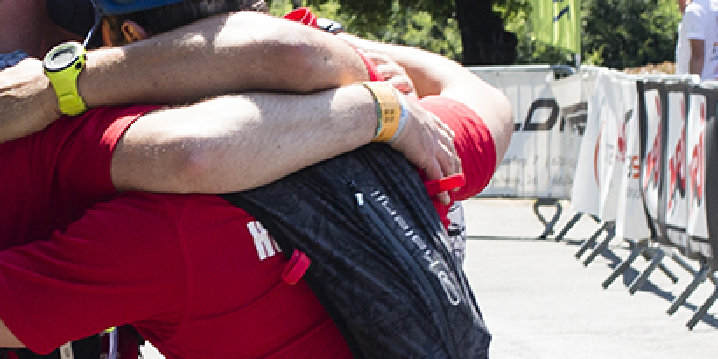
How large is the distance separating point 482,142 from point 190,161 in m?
0.65

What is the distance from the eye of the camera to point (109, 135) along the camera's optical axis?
1.86 metres

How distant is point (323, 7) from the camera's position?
3705 cm

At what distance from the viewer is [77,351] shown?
213 centimetres

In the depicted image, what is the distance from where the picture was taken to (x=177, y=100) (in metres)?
1.90

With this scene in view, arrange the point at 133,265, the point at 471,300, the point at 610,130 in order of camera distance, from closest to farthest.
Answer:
the point at 133,265 → the point at 471,300 → the point at 610,130

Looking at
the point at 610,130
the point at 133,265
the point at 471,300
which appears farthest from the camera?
the point at 610,130

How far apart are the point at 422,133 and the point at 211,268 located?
15.8 inches

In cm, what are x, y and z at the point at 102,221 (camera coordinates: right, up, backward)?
(-32, -5, -179)

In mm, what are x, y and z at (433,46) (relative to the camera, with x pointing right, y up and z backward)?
(2452, 4439, -49249)

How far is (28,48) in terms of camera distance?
2.15 m

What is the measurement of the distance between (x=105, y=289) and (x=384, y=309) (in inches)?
14.4

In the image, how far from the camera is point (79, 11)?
2.10 metres

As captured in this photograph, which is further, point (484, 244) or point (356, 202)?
point (484, 244)

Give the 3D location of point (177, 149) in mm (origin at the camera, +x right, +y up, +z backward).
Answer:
(-221, 36, -1779)

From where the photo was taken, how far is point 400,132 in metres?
2.02

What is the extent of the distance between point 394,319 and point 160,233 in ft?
1.08

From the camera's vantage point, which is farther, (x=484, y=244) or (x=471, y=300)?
(x=484, y=244)

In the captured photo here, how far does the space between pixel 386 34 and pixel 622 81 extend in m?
32.0

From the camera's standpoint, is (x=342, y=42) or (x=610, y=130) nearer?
(x=342, y=42)

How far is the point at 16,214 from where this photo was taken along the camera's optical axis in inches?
76.5

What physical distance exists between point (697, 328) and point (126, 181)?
6231mm

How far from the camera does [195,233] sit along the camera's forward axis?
1.81m
